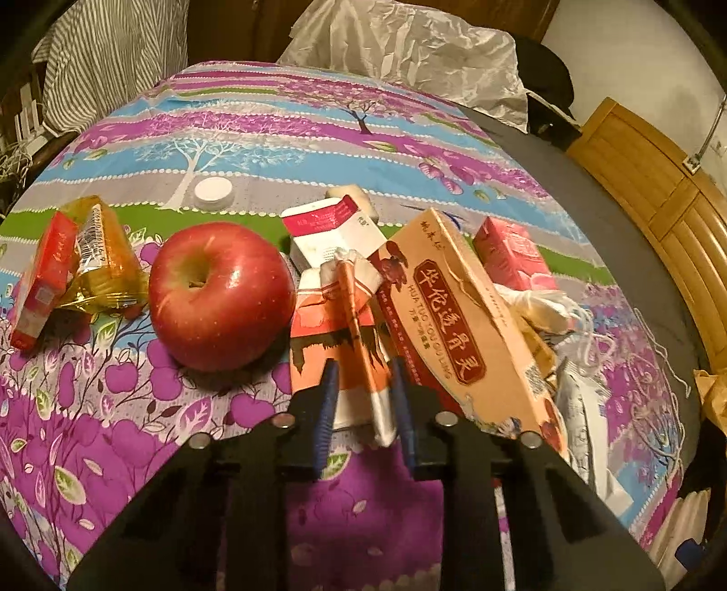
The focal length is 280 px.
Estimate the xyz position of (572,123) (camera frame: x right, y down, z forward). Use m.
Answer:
(1.159, -0.991, 1.001)

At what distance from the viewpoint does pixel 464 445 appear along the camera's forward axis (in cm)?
6.5

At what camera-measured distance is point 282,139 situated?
0.307 metres

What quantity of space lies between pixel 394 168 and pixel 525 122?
1.282 meters

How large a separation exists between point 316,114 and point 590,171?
5.045 feet

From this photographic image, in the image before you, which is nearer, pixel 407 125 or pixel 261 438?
pixel 261 438

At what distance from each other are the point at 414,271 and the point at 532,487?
0.347ft

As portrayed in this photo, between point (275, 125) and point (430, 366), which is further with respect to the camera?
point (275, 125)

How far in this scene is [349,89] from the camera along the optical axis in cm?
57.0

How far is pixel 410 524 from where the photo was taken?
0.104 m

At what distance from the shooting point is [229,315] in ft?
0.340

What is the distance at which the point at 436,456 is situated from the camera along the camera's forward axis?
65mm

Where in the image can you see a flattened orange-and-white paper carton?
[350,331]

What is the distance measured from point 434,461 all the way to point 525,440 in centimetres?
2.9

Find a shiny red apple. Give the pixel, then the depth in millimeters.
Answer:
(221, 295), 103 millimeters

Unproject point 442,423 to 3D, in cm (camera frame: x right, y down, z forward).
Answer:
(2.3, 3.6, 7.5)

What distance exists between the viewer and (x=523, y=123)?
3.422ft

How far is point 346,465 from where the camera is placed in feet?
0.391
